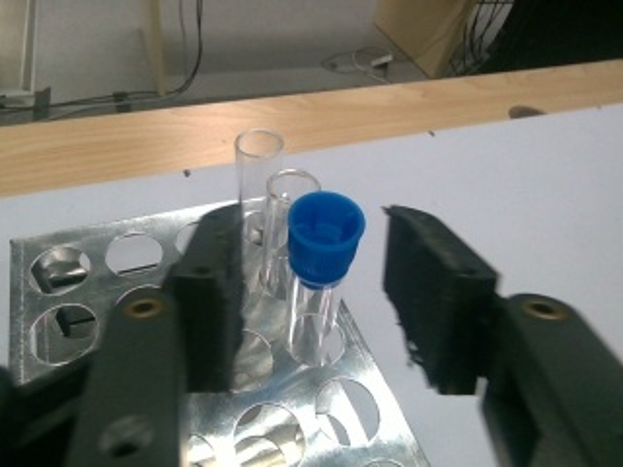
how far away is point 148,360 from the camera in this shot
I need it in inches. 2.3
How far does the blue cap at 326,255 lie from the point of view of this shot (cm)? 8.3
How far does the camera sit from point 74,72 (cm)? 149.5
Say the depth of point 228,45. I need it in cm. 178.3
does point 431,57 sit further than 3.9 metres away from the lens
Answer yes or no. No
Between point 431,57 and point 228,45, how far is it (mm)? 861
